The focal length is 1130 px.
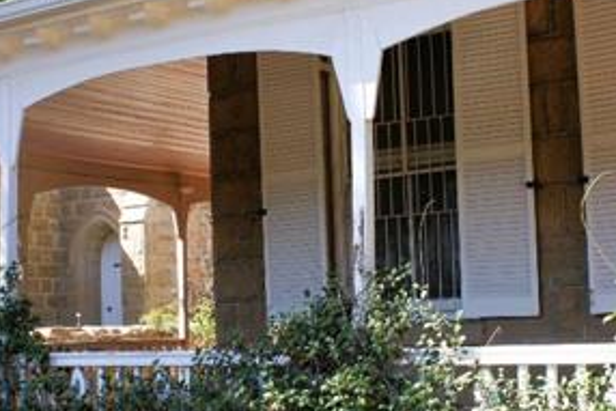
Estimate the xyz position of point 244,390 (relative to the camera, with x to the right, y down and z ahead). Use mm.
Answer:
(-288, 840, 5076)

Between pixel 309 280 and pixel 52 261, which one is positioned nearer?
pixel 309 280

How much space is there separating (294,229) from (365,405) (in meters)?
3.19

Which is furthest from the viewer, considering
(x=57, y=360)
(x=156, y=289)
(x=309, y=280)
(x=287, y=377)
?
(x=156, y=289)

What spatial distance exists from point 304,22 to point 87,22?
1.40 m

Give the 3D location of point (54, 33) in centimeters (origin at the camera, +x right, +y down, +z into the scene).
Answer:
(-147, -100, 657)

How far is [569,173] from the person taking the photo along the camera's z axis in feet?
22.4

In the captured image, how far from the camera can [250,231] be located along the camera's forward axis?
8068 millimetres

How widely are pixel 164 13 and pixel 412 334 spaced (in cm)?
233

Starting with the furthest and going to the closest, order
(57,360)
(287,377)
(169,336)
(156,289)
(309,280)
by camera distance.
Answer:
(156,289) → (169,336) → (309,280) → (57,360) → (287,377)

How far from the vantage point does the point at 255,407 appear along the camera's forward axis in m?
4.98

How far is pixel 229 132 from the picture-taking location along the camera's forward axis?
27.0ft

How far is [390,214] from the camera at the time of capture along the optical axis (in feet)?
24.3

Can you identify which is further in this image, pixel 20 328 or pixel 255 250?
pixel 255 250

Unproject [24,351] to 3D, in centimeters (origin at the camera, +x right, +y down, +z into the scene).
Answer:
(-158, 82, 623)

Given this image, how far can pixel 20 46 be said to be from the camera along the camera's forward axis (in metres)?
6.76

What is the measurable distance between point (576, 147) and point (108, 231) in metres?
15.1

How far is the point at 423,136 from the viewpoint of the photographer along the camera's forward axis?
24.2 feet

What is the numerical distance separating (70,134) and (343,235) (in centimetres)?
295

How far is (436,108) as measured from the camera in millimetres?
7358

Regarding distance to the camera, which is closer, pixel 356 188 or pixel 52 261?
pixel 356 188

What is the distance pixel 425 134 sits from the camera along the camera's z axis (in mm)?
7365

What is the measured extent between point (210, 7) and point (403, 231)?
2.15 metres
